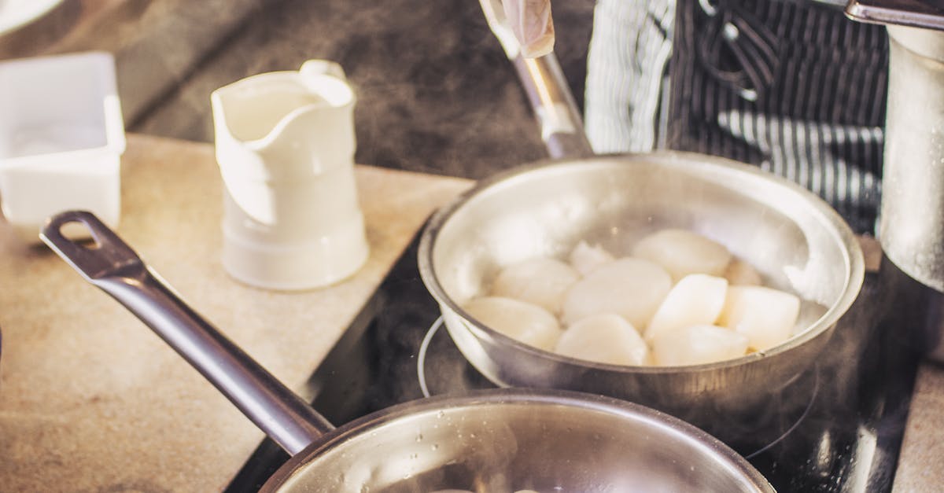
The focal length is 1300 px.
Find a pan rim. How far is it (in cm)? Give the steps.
Pixel: (524, 399)
Edge pixels: (293, 456), (765, 479)
Span in pixels = √((765 - 293)² + (479 - 456)²) = 473 px
Physical span ≈ 22.1 cm
Distance = focal length · physical span / span in pixels = 1300 · 22.1 / 473 = 60.7 cm
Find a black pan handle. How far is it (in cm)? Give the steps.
Pixel: (187, 329)
Edge pixels: (53, 216), (311, 440)
Span in pixels = √((311 - 53)² + (440 - 216)²) = 342 px
Physical span ≈ 17.6 cm
Distance = focal length · physical span / span in pixels = 1300 · 17.6 / 342 = 66.9 cm
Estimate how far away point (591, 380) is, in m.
0.634
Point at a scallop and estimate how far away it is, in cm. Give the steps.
Pixel: (618, 292)
Edge pixels: (562, 304), (671, 280)
Span in pixels = √((671 - 562)² + (304 - 280)²) = 112 px
Physical span ≈ 6.5 cm
Distance = focal length · physical span / span in pixels = 1300 · 6.5 / 112 = 75.4 cm
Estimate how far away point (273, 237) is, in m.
0.795
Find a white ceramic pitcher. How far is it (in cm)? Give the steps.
Pixel: (289, 178)
Edge pixels: (284, 71), (296, 289)
Span in pixels = √((296 - 284)² + (289 - 71)²) = 218 px
Physical span ≈ 13.4 cm
Distance = focal length · physical span / span in pixels = 1300 · 13.4 / 218 = 79.9 cm
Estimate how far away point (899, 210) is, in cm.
69.9
